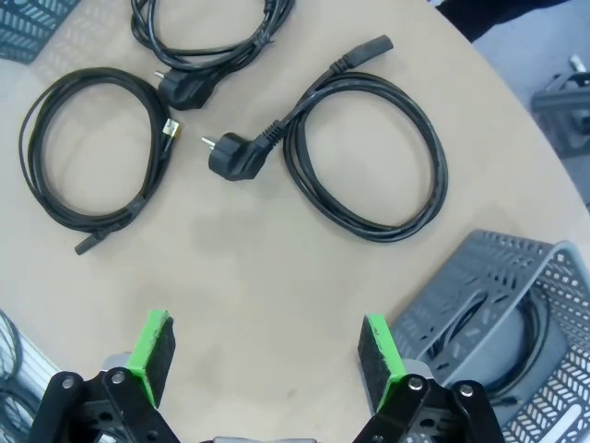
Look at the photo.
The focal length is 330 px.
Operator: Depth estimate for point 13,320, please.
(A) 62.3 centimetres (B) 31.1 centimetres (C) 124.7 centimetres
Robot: B
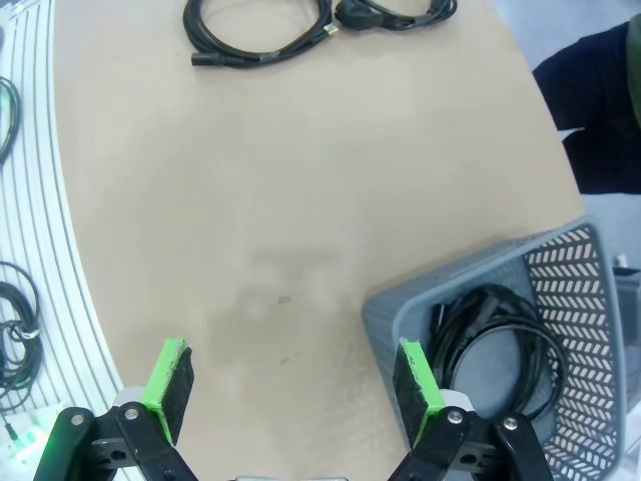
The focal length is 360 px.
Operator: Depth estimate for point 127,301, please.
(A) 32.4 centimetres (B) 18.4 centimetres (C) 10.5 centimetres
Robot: A
